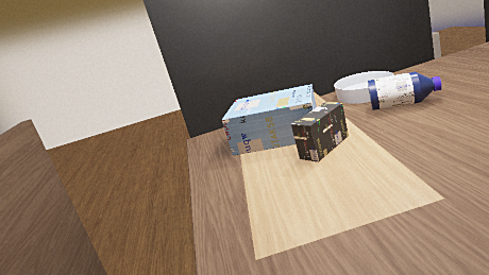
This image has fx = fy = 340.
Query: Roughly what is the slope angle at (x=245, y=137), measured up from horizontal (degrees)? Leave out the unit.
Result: 90
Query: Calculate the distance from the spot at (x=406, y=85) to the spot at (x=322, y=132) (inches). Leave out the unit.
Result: 9.3
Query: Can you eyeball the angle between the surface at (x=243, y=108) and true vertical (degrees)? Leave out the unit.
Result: 90
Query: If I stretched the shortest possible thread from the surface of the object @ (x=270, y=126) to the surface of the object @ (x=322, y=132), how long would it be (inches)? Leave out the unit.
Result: 0.3
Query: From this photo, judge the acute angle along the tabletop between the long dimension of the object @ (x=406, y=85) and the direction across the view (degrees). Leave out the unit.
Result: 15
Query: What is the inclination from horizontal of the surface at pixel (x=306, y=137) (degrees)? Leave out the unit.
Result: 89
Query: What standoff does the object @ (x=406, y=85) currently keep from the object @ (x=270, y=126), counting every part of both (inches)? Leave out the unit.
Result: 4.7
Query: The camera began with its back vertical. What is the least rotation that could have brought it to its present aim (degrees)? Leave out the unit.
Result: 20
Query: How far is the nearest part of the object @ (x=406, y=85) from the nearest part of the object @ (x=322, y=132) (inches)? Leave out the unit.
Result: 4.3
